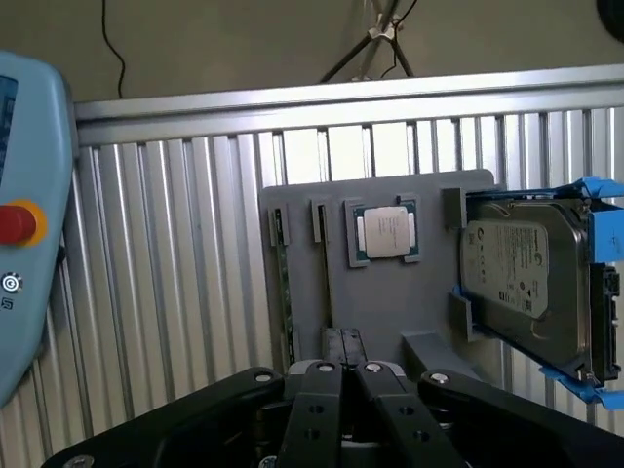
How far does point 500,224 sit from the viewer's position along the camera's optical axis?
0.27 m

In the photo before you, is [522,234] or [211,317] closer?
[522,234]

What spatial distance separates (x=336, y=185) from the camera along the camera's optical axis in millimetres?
338

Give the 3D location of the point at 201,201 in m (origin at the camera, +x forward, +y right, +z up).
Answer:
(0.345, -0.099, 0.034)

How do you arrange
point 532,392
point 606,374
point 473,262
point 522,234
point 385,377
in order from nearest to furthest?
1. point 385,377
2. point 606,374
3. point 522,234
4. point 473,262
5. point 532,392

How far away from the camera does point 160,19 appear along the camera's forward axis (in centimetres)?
116.4

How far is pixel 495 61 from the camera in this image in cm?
118.7

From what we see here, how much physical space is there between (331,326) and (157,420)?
263 millimetres

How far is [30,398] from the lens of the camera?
356 millimetres

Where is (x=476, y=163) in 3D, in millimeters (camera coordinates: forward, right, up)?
(347, 150, 68)

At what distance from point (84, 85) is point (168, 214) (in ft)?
3.62

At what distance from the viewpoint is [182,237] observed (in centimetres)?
34.8

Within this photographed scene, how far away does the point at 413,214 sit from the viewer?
32.8 centimetres

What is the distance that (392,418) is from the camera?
8.3 cm

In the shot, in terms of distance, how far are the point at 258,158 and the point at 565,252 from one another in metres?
0.24

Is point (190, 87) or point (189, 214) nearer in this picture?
point (189, 214)

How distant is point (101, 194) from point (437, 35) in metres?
1.18
